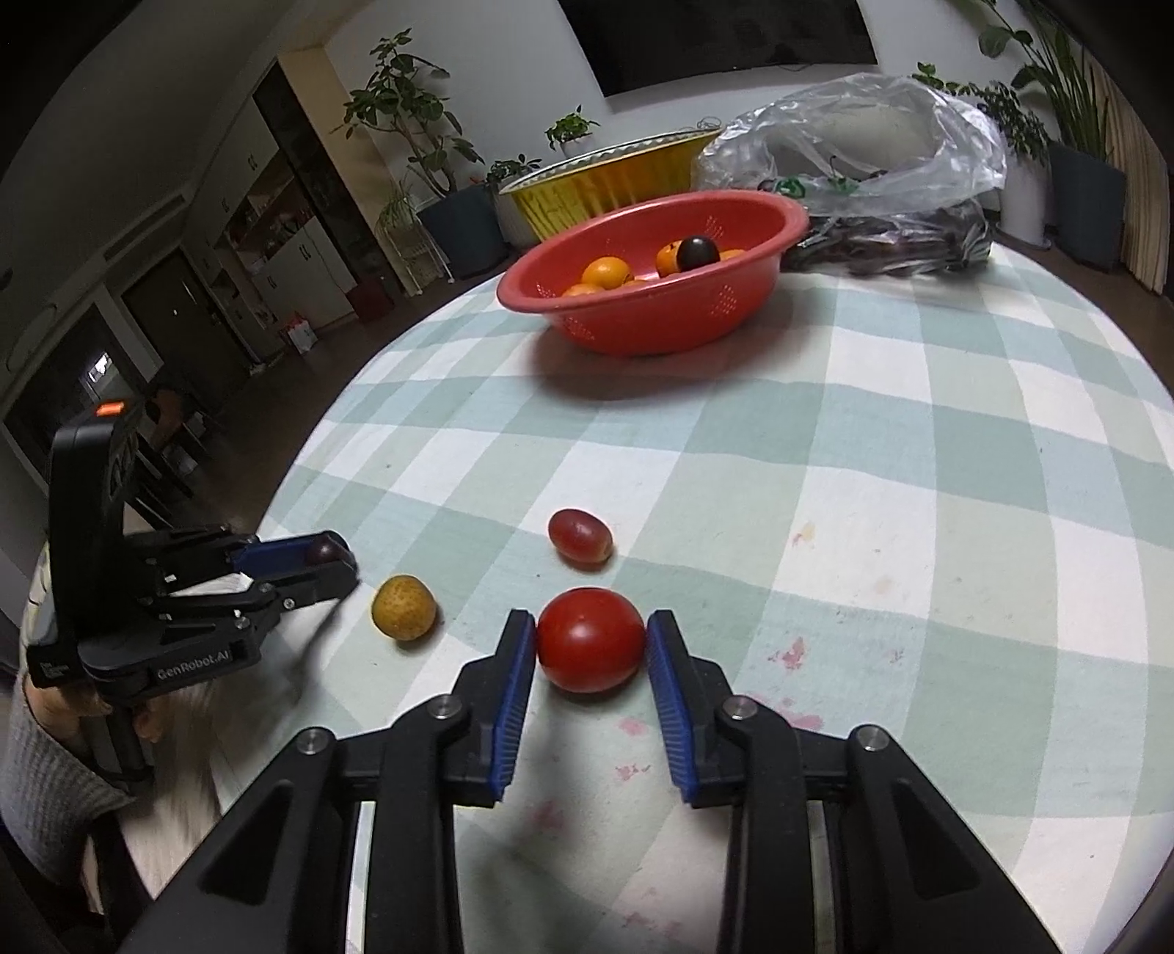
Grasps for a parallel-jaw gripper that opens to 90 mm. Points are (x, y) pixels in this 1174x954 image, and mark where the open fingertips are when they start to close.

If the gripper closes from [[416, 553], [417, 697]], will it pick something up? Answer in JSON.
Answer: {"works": true}

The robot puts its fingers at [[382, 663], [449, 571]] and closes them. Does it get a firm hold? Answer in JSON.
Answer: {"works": true}

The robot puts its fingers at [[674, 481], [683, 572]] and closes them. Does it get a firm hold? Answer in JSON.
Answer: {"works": false, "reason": "misses"}

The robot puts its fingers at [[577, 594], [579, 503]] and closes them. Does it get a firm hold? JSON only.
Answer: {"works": true}

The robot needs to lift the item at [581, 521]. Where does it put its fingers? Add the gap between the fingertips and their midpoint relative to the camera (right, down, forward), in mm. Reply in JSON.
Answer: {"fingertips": [[550, 580], [616, 506]], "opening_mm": 39, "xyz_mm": [-2, 13, 169]}

